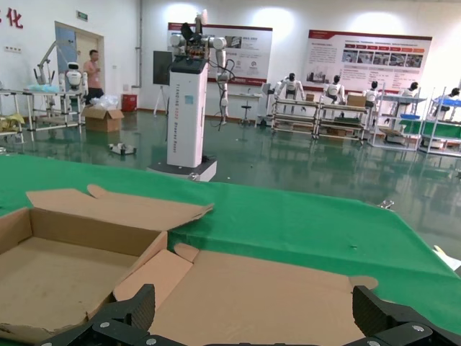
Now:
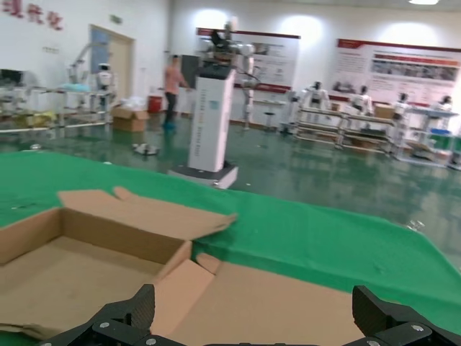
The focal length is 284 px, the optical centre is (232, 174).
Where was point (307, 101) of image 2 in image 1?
[282, 93]
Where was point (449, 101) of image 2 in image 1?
[417, 87]
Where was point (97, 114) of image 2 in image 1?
[68, 115]
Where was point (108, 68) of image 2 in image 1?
[77, 67]
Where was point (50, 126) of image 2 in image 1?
[18, 130]
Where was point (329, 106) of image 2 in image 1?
[304, 97]
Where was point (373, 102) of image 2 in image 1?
[346, 91]
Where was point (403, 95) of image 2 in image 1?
[373, 83]
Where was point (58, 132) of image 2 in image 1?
[28, 136]
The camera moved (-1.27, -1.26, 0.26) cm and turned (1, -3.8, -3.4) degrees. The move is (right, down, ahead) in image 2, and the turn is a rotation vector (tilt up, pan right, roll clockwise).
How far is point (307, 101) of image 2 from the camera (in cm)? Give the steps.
In image 1: (282, 93)
Lens distortion: small
Without the rotation = (282, 93) rotated by (-1, 3.8, 3.4) degrees = (306, 101)
Shift in x = 306 - 307 = -1 px, too small to triangulate
Depth ≈ 631.9 cm
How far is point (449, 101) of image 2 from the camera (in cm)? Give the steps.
In image 1: (417, 87)
Lens distortion: small
Without the rotation = (417, 87) rotated by (-1, 3.8, 3.4) degrees = (449, 101)
Shift in x = 449 - 449 = 0 px, too small to triangulate
Depth ≈ 572.8 cm
